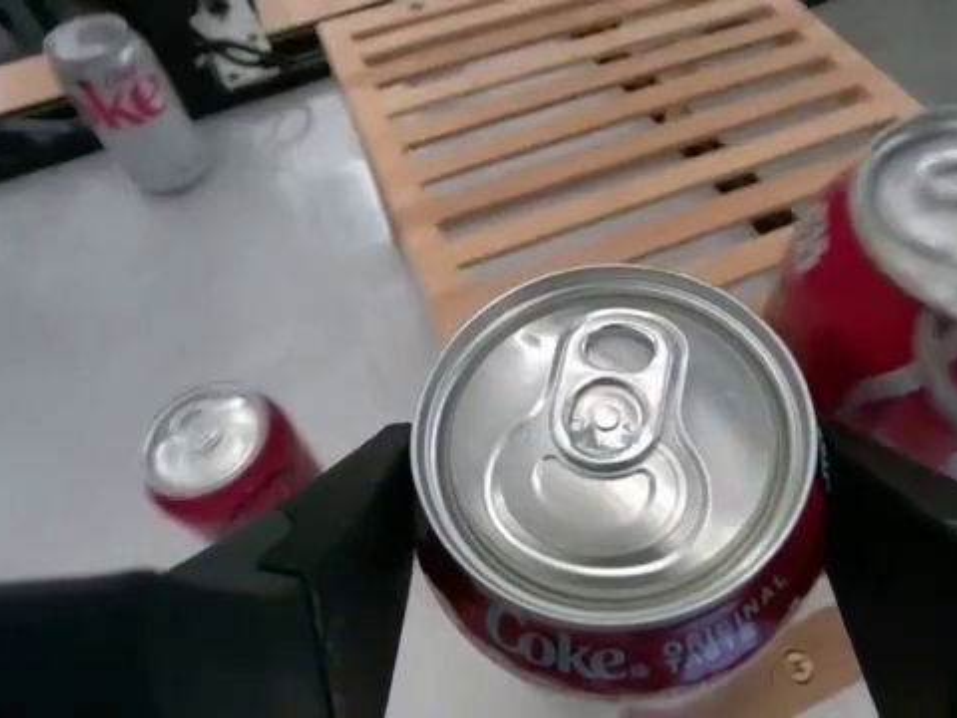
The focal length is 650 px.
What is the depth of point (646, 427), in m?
0.09
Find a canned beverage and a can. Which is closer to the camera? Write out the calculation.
Canned beverage: pixel (617, 437), depth ≈ 8.7 cm
Can: pixel (116, 82), depth ≈ 46.0 cm
Comparison: 8.7 < 46.0
Closer: canned beverage
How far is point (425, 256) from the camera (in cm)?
27.8
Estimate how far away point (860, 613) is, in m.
0.09
